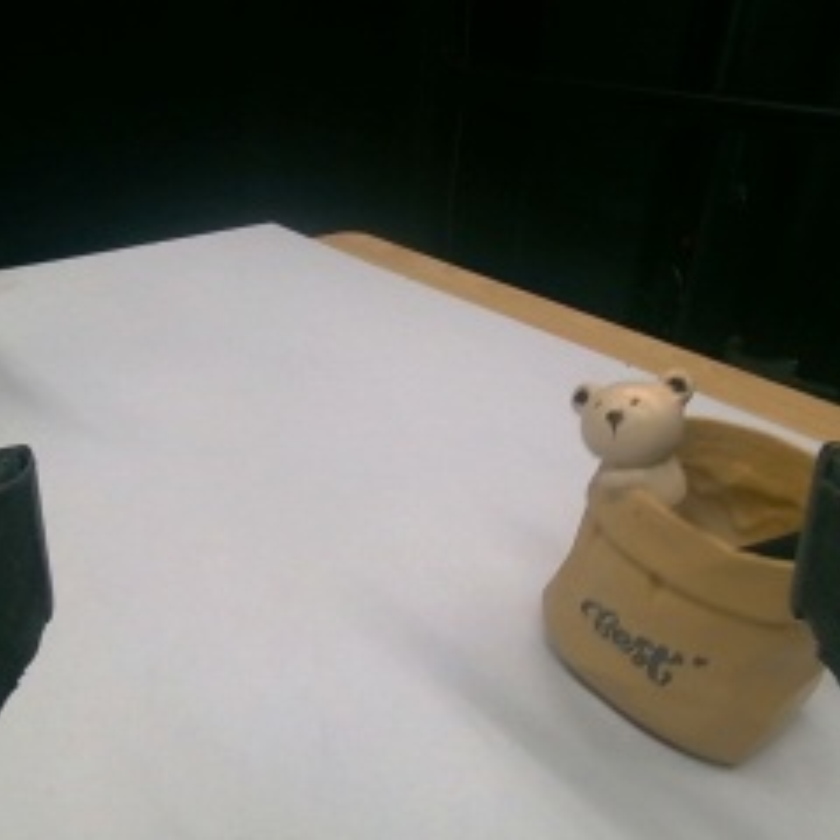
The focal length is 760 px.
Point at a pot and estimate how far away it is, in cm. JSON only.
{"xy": [666, 614], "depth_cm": 21.0}
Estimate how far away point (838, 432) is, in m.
0.445
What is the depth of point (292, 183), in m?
1.486
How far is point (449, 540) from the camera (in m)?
0.317
